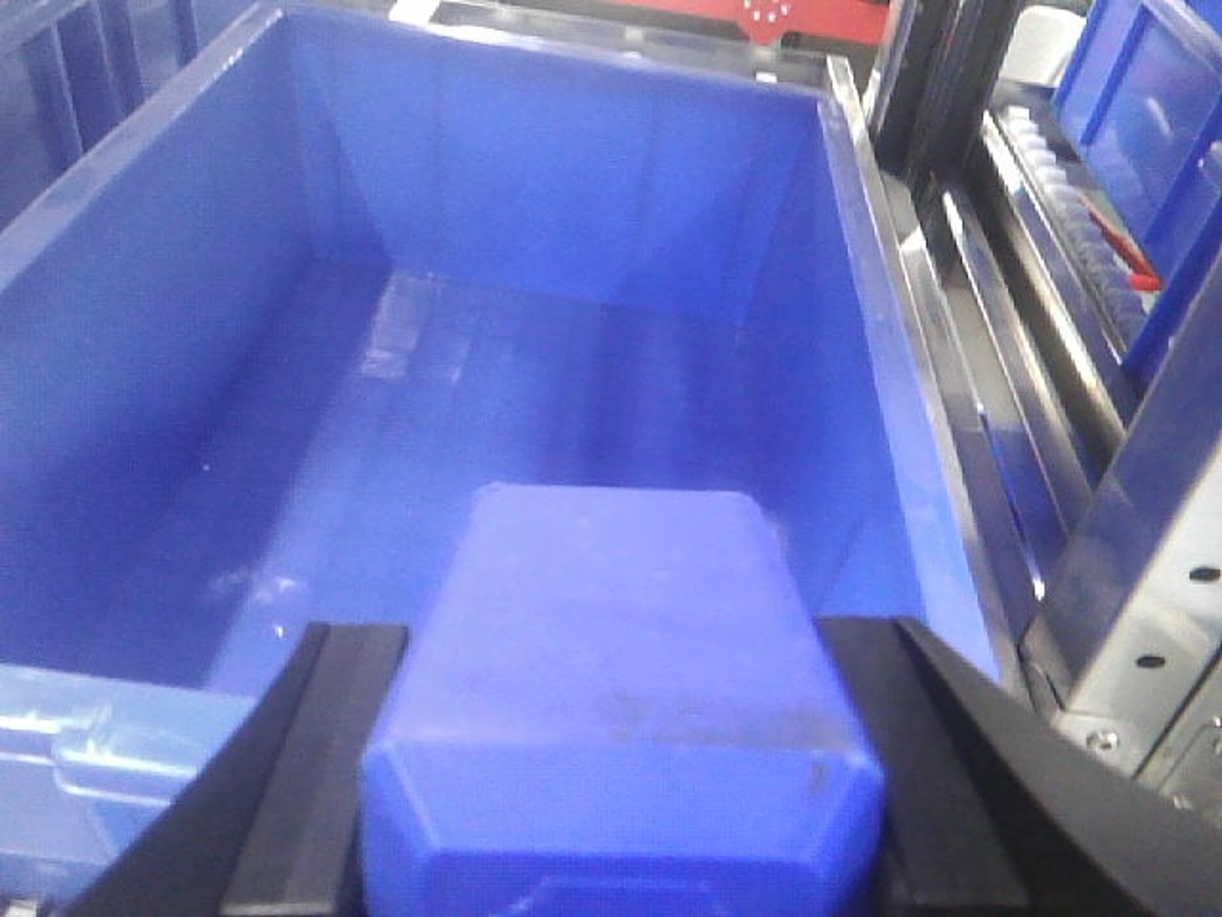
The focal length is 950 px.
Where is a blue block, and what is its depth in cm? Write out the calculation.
Position in the image: (617, 734)
Opposite edges: (388, 701), (846, 701)
Span in the image = 846 - 388 = 458 px
Physical span ≈ 3.7 cm
Depth = focal length * physical span / span in the image = 950 * 3.7 / 458 = 7.7 cm
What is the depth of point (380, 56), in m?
0.579
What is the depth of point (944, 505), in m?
0.321
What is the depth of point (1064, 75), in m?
1.039
